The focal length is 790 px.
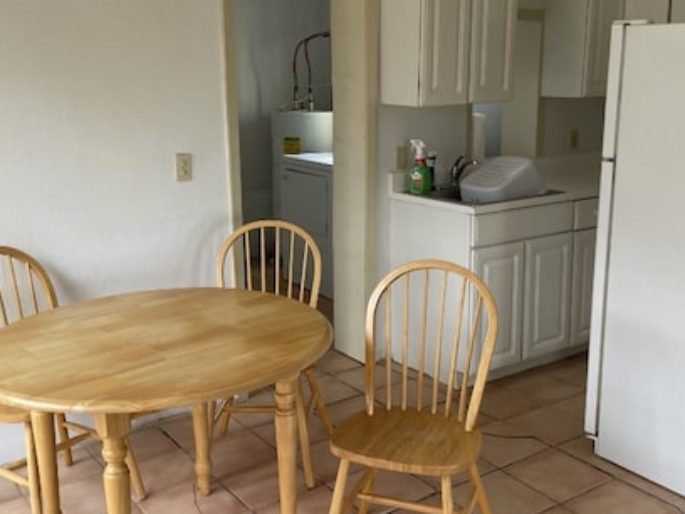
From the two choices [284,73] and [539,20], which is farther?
[284,73]

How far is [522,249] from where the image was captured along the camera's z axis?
3.60 meters

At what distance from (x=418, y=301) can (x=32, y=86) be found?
1.90 metres

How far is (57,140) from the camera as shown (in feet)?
9.48

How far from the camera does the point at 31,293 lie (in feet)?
9.60

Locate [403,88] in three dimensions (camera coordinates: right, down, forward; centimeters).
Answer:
(28, -77, 357)

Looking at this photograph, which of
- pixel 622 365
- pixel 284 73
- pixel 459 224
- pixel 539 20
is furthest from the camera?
pixel 284 73

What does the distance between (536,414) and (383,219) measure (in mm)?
1164

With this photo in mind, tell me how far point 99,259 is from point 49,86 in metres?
0.67

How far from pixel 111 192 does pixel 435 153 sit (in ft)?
5.38

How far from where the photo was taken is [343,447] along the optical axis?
7.14ft

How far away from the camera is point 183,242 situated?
3.26 m

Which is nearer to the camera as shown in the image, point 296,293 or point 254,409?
point 254,409

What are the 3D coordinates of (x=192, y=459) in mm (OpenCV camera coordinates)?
(-568, 765, 3033)

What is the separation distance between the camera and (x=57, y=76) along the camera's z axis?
285 centimetres

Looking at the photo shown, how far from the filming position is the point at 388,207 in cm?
385

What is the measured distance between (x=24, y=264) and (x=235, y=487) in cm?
111

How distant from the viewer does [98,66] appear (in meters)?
2.92

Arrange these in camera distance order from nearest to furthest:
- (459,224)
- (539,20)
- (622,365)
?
(622,365) → (459,224) → (539,20)

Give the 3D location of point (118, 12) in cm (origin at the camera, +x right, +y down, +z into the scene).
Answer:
(-83, -90, 292)

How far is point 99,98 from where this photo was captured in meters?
2.95

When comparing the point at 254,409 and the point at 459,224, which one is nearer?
the point at 254,409

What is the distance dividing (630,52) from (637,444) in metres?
1.38
